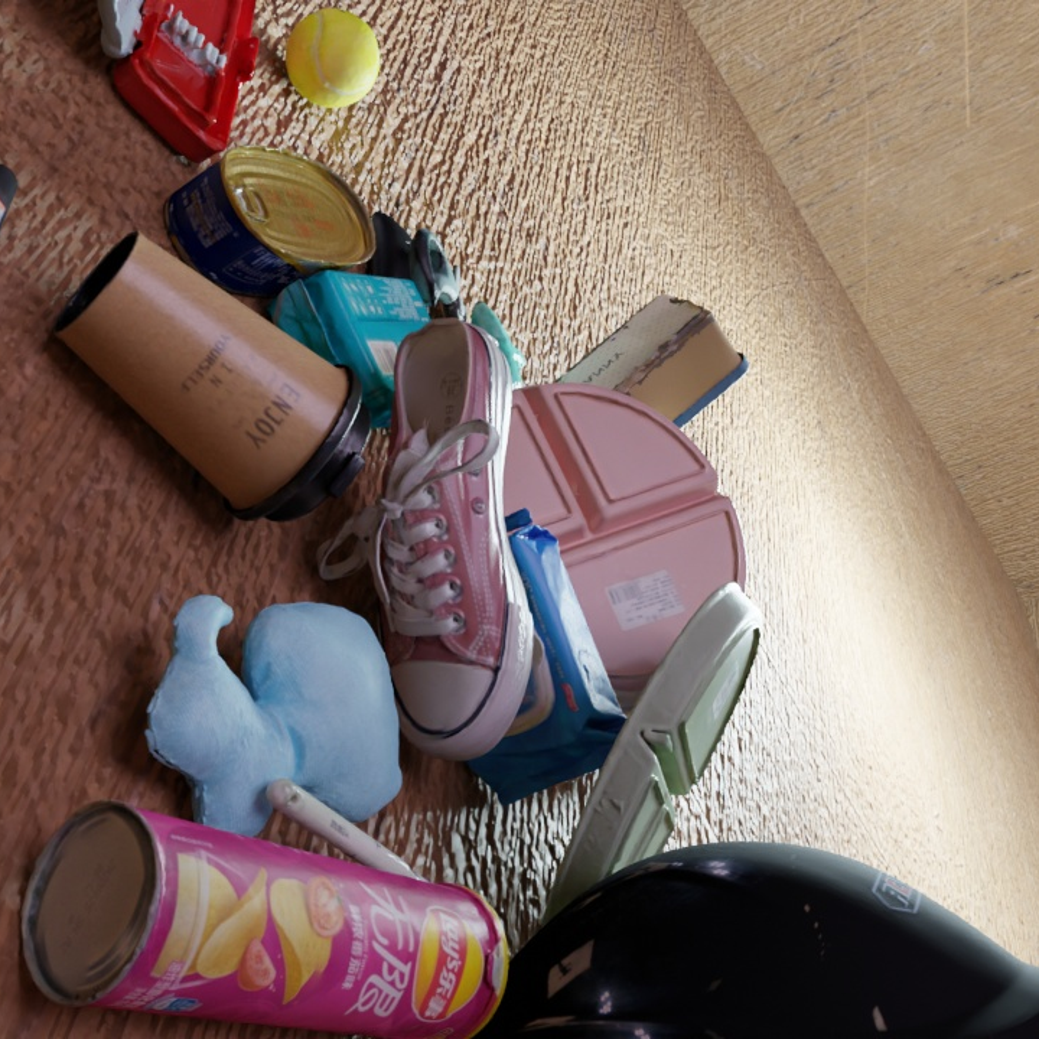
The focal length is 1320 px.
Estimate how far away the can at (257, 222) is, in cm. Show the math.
Opposite edges: (165, 222), (372, 222)
Real span across the line of sight ≈ 12.0 cm
Span in the image = 372 − 165 = 207 px
Depth = focal length × real span ÷ span in the image = 1320 × 12.0 ÷ 207 = 76.5 cm
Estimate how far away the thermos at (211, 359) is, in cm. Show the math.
Opposite edges: (105, 255), (344, 491)
Real span across the line of sight ≈ 15.9 cm
Span in the image = √((344 − 105)² + (491 − 255)²) = 336 px
Depth = focal length × real span ÷ span in the image = 1320 × 15.9 ÷ 336 = 62.5 cm
